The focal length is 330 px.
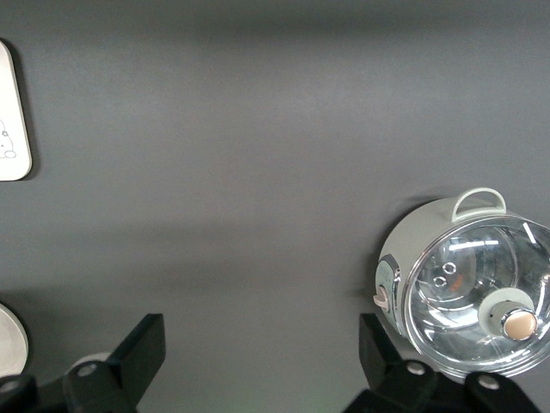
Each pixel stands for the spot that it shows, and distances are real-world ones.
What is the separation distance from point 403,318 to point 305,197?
0.770 ft

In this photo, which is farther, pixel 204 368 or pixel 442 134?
pixel 204 368

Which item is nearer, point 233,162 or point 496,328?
point 496,328

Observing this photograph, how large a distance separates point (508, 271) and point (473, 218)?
0.12 metres

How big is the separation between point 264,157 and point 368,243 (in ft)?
0.76

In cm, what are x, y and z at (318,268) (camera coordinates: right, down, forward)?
(7.2, 10.7, 58.1)

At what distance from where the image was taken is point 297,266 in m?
0.58

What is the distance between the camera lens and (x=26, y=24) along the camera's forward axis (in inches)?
19.59

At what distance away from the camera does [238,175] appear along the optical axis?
1.790 ft

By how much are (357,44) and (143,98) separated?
0.34 m

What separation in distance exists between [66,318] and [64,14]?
1.678ft

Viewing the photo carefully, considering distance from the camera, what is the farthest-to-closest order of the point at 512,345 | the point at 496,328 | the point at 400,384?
1. the point at 512,345
2. the point at 496,328
3. the point at 400,384

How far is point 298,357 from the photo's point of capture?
621 millimetres

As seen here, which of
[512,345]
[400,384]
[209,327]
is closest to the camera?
[400,384]

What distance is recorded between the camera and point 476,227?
1.495ft

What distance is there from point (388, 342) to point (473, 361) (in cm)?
49.3

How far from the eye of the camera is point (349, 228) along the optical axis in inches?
22.23

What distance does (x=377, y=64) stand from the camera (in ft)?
1.66

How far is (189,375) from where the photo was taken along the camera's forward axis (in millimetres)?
631

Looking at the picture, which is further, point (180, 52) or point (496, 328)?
point (180, 52)

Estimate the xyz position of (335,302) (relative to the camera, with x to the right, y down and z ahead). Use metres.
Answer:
(0.105, 0.169, 0.595)

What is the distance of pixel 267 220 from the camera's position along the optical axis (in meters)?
0.56

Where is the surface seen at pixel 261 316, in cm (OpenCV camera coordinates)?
(-2.8, 19.6, 60.2)
